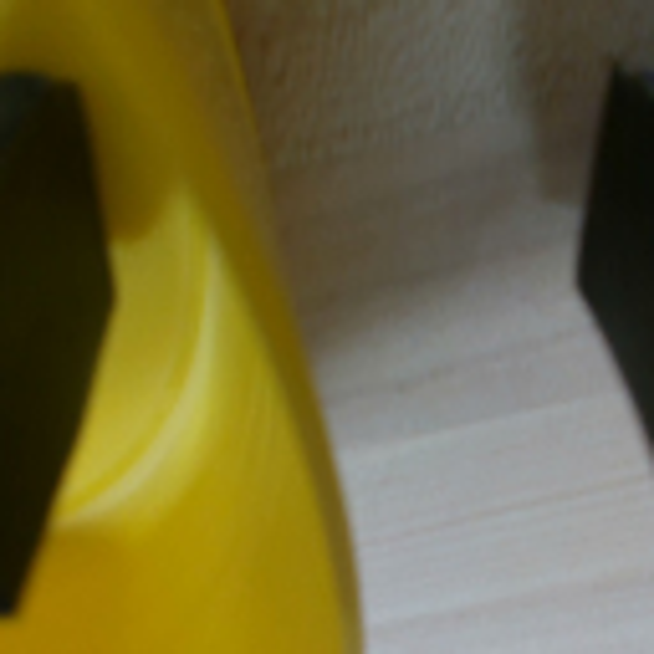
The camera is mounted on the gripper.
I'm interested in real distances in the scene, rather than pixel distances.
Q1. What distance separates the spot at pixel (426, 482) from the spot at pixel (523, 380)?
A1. 2.1 centimeters

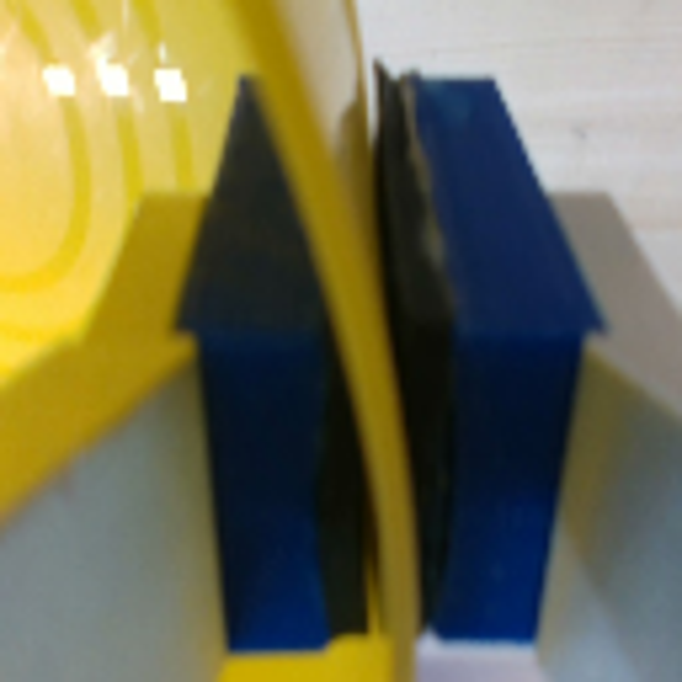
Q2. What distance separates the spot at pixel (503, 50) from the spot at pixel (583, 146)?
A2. 4.7 centimeters

